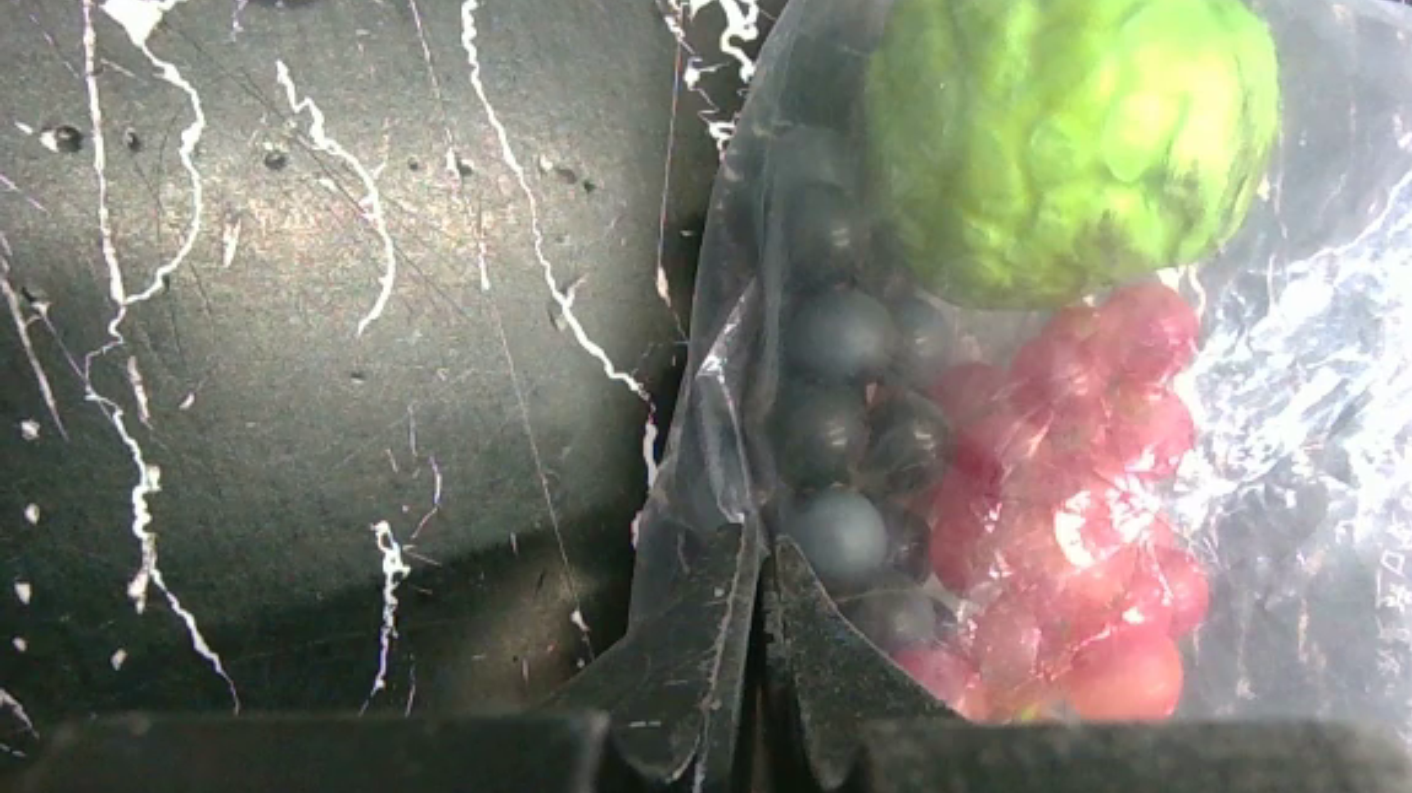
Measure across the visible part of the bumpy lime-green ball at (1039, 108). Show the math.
Physical span ≈ 6.4 cm
Endpoints: (868, 118), (1277, 96)
Span in pixels = sqrt((1277 - 868)^2 + (118 - 96)^2) = 410 px
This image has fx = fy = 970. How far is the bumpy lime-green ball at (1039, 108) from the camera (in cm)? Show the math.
Depth = focal length * physical span / span in pixels = 970 * 6.4 / 410 = 15.1 cm
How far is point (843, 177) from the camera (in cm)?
16.5
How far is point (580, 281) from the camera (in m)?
0.168
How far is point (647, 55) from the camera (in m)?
0.172
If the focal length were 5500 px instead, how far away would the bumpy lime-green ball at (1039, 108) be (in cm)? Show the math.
Depth = focal length * physical span / span in pixels = 5500 * 6.4 / 410 = 85.9 cm
